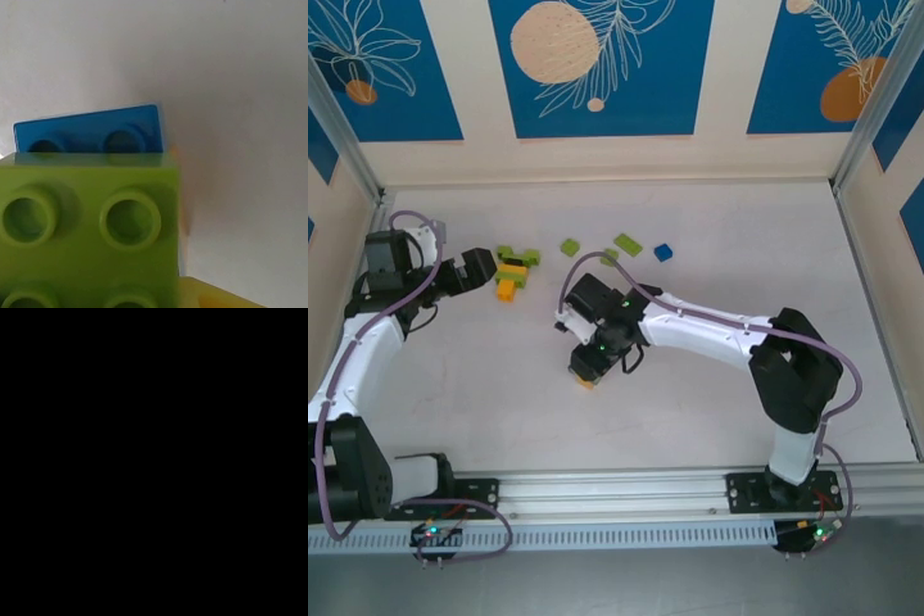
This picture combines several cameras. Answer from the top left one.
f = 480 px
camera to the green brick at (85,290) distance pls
~7.6 cm

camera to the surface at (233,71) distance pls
~15.1 cm

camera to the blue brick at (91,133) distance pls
~9.7 cm

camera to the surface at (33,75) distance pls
~15.5 cm

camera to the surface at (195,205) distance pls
~16.0 cm

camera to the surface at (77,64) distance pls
~15.4 cm

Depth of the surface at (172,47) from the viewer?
~15.1 cm

